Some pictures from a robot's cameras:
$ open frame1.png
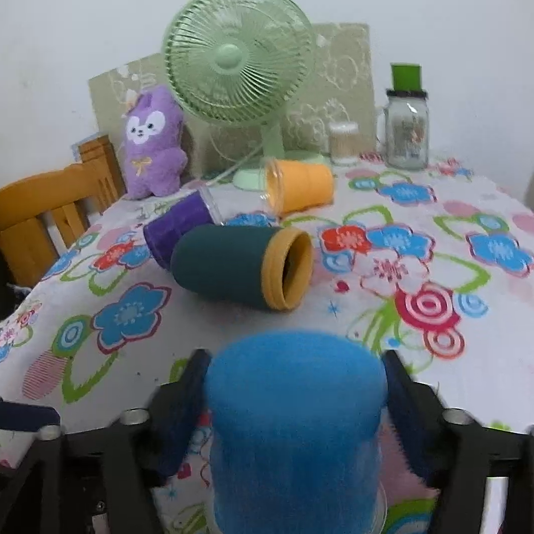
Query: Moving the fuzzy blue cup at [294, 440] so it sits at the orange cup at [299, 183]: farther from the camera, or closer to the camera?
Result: farther
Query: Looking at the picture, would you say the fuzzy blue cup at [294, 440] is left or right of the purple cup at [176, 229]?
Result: right
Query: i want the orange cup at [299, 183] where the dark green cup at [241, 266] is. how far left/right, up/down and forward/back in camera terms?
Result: left by 4.3 centimeters, down by 10.2 centimeters, back by 13.7 centimeters
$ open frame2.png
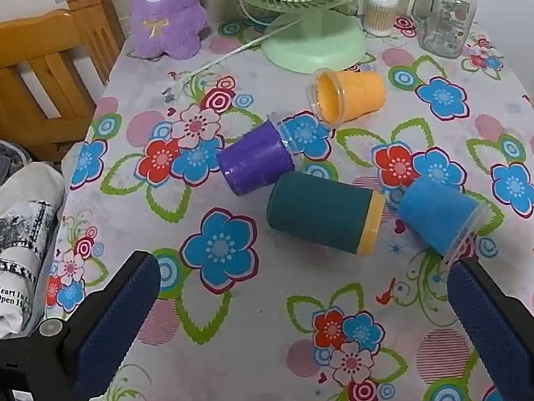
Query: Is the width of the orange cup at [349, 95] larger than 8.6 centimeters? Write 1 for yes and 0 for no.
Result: 0
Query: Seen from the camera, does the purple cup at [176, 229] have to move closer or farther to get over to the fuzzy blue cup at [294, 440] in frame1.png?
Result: closer
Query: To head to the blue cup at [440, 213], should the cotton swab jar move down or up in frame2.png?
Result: down
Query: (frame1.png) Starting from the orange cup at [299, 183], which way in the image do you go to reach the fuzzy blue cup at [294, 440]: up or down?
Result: down
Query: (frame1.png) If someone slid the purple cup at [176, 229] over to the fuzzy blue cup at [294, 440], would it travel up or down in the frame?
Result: down
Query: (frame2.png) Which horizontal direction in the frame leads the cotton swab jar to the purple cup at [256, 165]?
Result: left
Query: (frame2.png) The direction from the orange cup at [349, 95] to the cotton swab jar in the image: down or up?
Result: up
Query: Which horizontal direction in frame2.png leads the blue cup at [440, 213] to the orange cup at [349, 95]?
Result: left
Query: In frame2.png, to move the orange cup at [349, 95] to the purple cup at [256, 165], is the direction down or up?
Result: down
